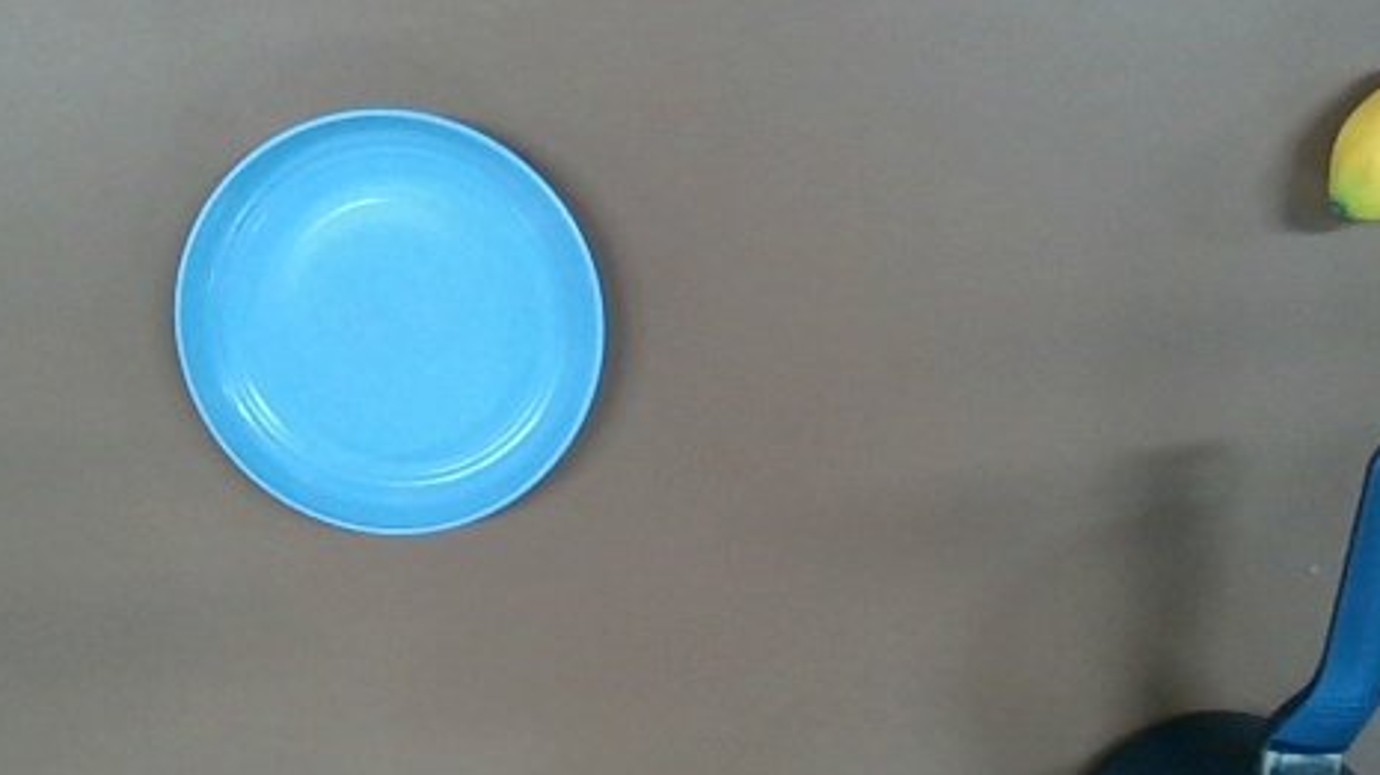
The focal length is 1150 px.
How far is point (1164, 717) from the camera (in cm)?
60.4
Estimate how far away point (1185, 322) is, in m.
0.548
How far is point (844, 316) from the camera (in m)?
0.552
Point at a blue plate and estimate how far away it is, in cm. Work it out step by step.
Location: (393, 331)
Edge pixels: (176, 322), (603, 322)
Size in pixels = 603 - 176 = 427 px
Actual size ≈ 20.1 cm
Distance = focal length · actual size / size in pixels = 1150 · 20.1 / 427 = 54.1 cm
